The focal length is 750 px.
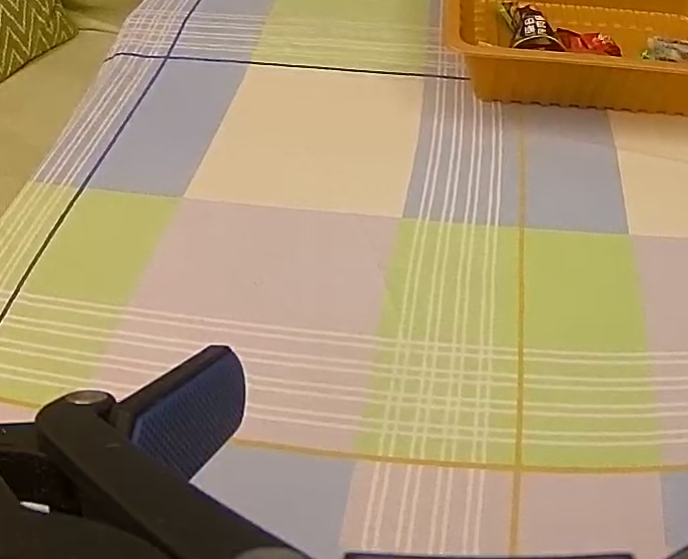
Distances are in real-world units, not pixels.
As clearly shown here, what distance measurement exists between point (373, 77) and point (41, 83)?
2.774 ft

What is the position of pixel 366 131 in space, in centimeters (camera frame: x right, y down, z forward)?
(1.5, -10.8, 54.1)

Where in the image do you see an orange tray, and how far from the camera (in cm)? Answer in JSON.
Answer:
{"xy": [615, 89], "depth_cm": 53.7}

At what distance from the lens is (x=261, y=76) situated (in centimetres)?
59.3

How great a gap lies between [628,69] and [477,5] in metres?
0.20

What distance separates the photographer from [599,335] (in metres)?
0.40

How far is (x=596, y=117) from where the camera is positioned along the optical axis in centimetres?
54.8

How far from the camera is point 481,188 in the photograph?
495mm

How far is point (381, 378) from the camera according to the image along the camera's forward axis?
38.9 cm

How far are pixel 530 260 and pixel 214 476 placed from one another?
227mm

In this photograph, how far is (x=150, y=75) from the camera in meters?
0.60

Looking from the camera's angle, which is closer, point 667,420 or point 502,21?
point 667,420

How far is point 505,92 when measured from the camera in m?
0.56

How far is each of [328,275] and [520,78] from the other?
227mm

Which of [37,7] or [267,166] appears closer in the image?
[267,166]

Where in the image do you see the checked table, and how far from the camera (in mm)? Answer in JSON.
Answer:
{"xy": [510, 239], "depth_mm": 460}

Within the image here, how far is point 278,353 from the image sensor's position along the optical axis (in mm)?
402

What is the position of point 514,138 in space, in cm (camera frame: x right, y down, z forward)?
(12.5, -10.4, 53.4)

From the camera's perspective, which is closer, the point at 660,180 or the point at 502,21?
the point at 660,180
